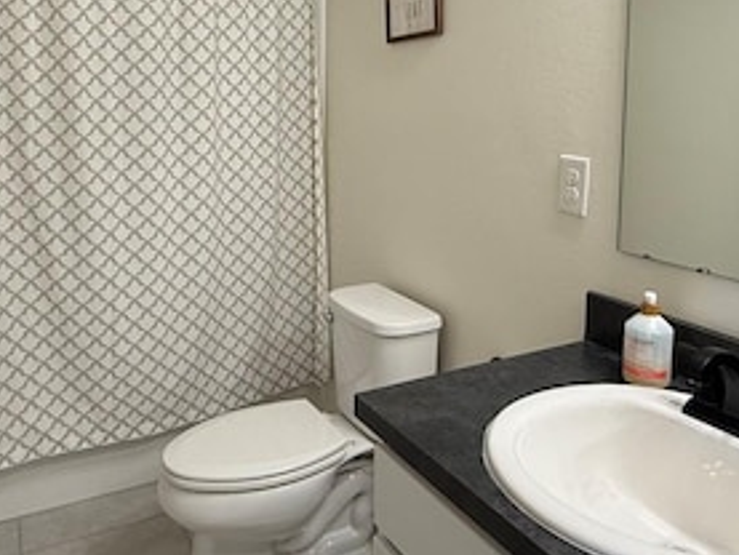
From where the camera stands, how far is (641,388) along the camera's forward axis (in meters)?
1.12

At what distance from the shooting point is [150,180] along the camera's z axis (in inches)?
78.5

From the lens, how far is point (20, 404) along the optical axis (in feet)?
6.58

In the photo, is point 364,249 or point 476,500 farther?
point 364,249

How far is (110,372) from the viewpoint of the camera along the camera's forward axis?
2109 millimetres

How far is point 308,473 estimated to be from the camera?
1.66m

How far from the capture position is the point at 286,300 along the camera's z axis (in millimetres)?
2324

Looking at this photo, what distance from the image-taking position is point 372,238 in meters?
2.09

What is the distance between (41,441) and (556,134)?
170cm

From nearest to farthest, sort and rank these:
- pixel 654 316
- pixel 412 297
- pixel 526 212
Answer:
1. pixel 654 316
2. pixel 526 212
3. pixel 412 297

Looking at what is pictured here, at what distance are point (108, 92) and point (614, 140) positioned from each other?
1401 millimetres

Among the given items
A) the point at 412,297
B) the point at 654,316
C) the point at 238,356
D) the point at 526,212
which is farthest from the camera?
the point at 238,356

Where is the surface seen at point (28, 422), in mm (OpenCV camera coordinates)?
(-985, 391, 2032)

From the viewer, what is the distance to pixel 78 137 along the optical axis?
1854 millimetres

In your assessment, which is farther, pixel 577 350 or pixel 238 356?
pixel 238 356

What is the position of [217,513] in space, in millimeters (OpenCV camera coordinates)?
(-339, 498, 1605)

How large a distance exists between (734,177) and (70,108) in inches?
65.1

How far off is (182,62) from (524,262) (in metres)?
1.19

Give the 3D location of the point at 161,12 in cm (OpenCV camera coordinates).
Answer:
(-62, -80, 188)

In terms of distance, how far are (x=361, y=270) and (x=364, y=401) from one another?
1.09 meters

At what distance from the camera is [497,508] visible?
847 millimetres

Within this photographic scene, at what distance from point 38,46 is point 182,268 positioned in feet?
2.53

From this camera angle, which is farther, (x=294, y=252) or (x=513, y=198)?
(x=294, y=252)
